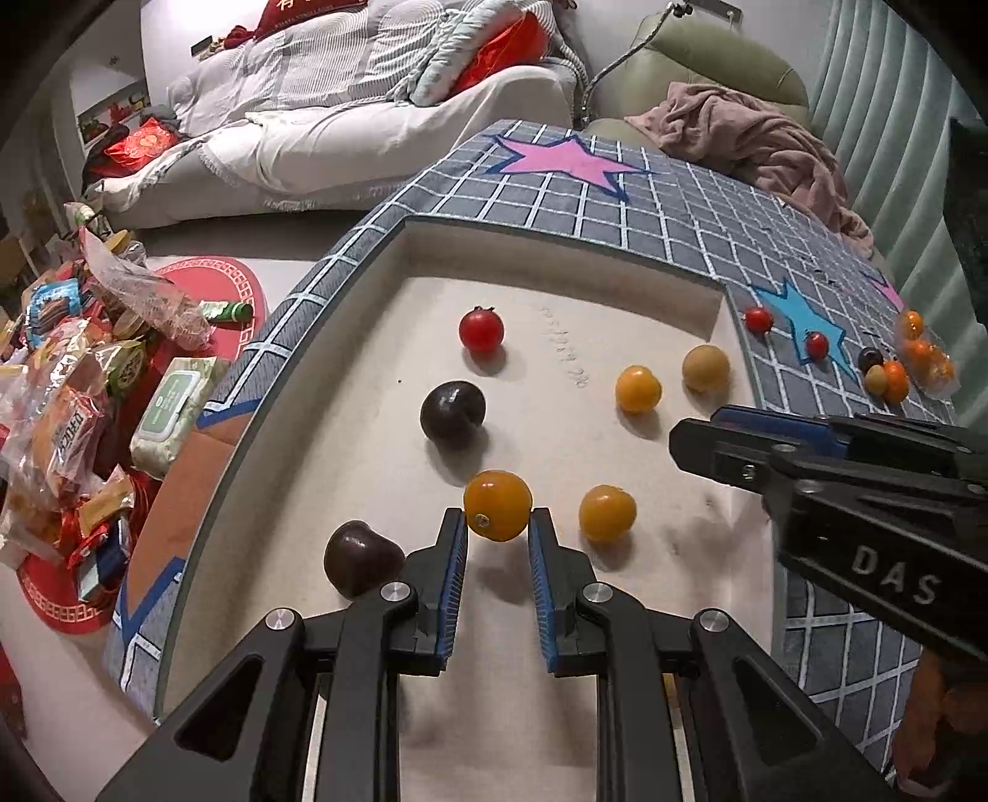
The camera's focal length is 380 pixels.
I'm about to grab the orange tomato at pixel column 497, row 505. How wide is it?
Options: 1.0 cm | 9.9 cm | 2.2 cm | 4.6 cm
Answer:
2.2 cm
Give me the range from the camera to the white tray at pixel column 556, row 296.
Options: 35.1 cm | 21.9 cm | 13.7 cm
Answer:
21.9 cm
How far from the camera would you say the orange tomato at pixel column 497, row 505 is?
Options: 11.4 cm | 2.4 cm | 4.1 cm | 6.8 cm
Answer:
11.4 cm
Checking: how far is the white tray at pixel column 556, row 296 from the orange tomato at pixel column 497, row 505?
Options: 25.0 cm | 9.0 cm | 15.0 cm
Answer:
15.0 cm
